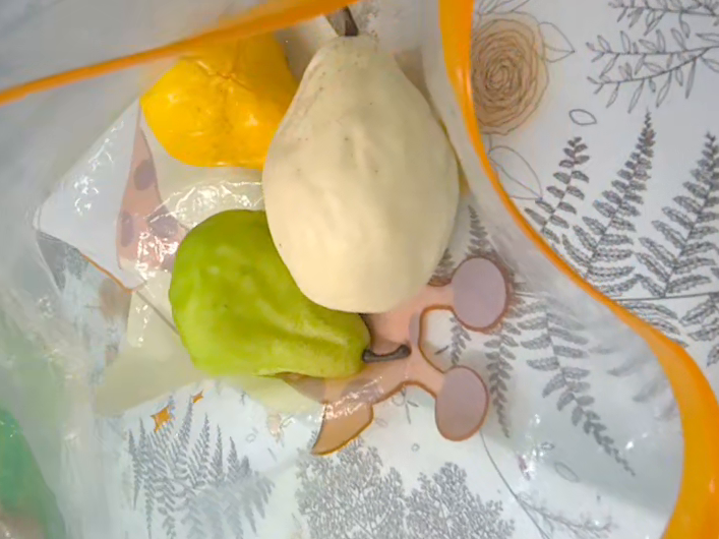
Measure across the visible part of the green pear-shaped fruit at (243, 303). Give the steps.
Real size ~ 7.6 cm
Edges: (185, 240), (312, 378)
Size in pixels = sqrt((312 - 185)**2 + (378 - 240)**2) = 188 px
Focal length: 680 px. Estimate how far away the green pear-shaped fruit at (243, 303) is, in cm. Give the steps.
Depth = focal length * real size / size in pixels = 680 * 7.6 / 188 = 27.5 cm
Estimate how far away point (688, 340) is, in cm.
19.8
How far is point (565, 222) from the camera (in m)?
0.23
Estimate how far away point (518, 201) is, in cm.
24.0
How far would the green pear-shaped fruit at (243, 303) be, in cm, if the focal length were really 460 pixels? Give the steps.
Depth = focal length * real size / size in pixels = 460 * 7.6 / 188 = 18.6 cm
